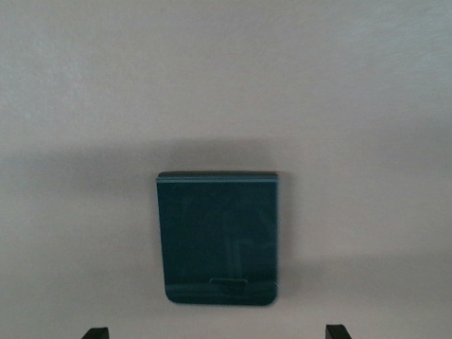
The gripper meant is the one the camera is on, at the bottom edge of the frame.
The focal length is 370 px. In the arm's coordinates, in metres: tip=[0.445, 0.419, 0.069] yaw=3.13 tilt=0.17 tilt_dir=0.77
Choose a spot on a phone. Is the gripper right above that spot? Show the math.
Phone: pixel (219, 237)
Where the gripper would land: (234, 279)
Gap right in the image ≈ -0.007 m
Gap up in the image ≈ 0.027 m
Image right, in the arm's axes = (cos(yaw), sin(yaw)) = (cos(3.13), sin(3.13)) = (-1.000, 0.012)
Image up, in the arm's axes = (-sin(yaw), cos(yaw)) = (-0.012, -1.000)
Move = gap right × image right + gap up × image up = -0.007 × (-1.000, 0.012) + 0.027 × (-0.012, -1.000) = (0.007, -0.027) m
Target = tip + move = (0.445, 0.419) + (0.007, -0.027) = (0.452, 0.392) m
Length of the move = √(0.007² + (-0.027)²) = 0.028 m
Lined up (within 0.02 m)? 0.028 ≥ 0.02, so no
